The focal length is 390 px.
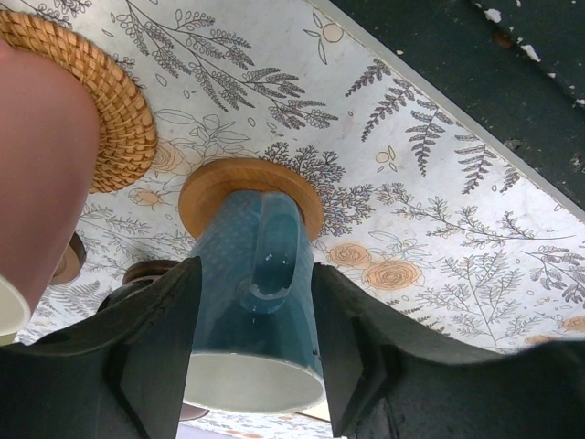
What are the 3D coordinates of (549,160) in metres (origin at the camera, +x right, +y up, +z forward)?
(0.140, 0.032, 0.224)

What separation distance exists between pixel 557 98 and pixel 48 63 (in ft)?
0.783

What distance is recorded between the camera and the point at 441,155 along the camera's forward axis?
0.212 metres

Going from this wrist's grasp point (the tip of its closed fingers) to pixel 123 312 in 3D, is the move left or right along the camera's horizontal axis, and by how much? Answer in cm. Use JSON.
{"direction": "left", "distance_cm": 2.6}

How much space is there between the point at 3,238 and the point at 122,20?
0.340 feet

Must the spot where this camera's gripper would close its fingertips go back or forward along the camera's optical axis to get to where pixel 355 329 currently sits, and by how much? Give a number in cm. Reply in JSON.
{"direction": "back", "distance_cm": 6.0}

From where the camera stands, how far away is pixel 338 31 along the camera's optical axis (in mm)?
164

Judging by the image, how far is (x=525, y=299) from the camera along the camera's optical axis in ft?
1.035

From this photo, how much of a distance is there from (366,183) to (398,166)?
0.020m

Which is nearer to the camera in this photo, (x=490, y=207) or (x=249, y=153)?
(x=249, y=153)

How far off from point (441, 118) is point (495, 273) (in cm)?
14.9

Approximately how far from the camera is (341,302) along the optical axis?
0.104 meters

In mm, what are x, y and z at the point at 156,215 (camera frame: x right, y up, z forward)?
(-91, 3, 258)

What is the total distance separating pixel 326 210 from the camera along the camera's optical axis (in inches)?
9.72

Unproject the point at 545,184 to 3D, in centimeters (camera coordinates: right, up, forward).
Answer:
(13.9, 1.9, 22.6)

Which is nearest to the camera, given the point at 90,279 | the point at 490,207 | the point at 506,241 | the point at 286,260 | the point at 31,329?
the point at 286,260

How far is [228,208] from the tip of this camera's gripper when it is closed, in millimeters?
73

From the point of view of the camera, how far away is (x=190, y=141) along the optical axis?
0.210m

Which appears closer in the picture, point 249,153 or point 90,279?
point 249,153

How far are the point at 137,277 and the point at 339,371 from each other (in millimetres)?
235

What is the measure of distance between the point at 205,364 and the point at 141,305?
0.356 feet

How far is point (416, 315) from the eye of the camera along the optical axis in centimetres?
34.3

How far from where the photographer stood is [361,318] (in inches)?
3.59

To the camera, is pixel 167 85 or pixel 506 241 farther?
pixel 506 241

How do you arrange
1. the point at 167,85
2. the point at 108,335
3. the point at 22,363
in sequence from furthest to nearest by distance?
the point at 167,85, the point at 108,335, the point at 22,363

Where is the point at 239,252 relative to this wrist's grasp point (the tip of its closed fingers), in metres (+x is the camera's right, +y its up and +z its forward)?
(-0.011, 0.005, 0.029)

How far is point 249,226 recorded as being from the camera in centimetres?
19.3
